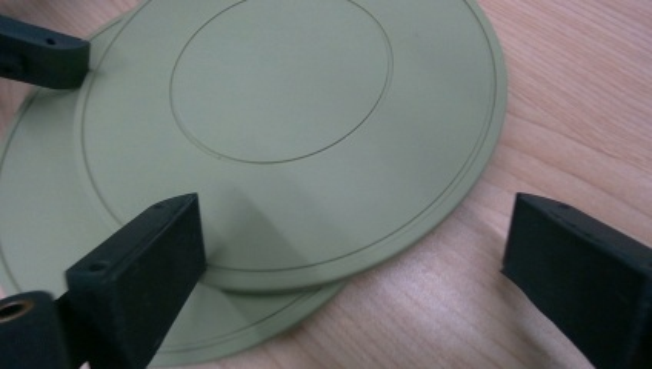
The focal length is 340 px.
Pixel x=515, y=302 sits 100 millimeters from the camera.
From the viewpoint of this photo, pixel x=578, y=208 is 108 millimeters away.
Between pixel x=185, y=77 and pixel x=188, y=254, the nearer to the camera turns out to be pixel x=188, y=254.
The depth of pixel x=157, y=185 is 112 millimeters.
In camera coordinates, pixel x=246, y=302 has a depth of 100 millimeters.
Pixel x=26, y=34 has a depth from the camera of 114 millimeters.
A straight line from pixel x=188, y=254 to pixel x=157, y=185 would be 46 millimeters long.
